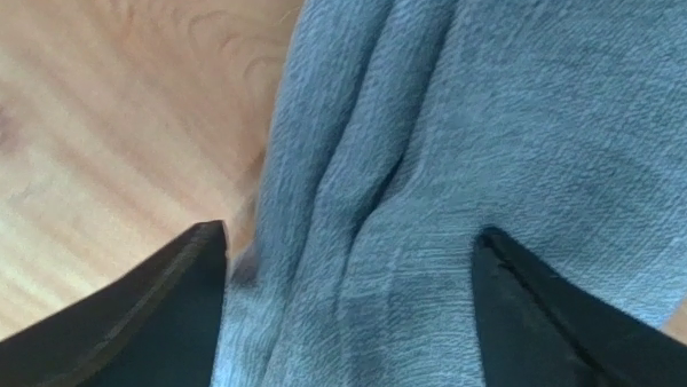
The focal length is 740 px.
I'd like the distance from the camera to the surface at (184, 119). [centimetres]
~15.4 centimetres
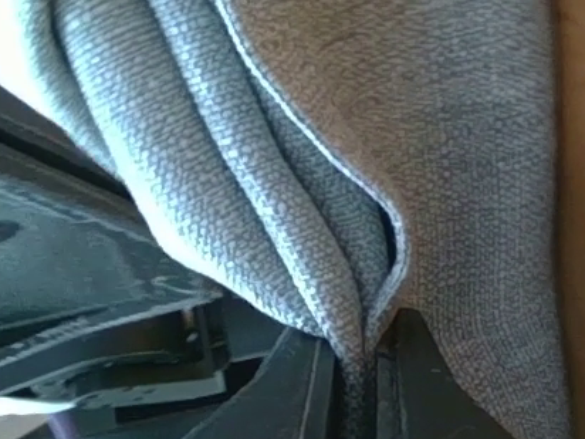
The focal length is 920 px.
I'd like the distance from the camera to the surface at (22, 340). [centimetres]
~17.4 centimetres
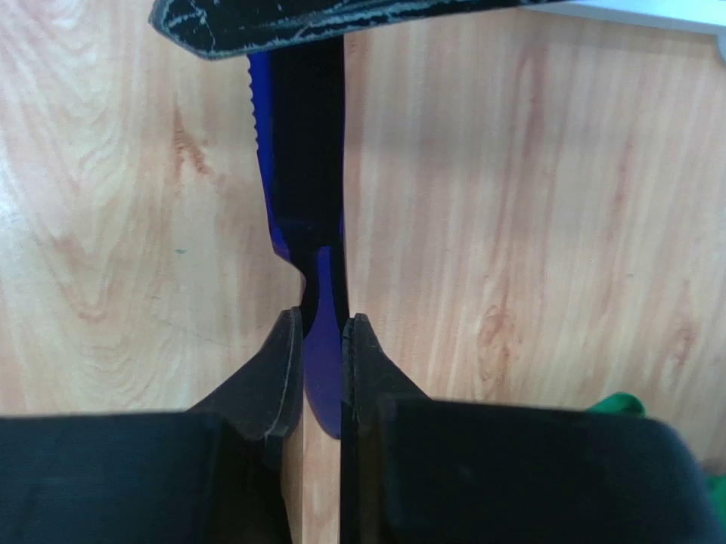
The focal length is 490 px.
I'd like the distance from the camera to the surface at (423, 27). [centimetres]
~19.7 centimetres
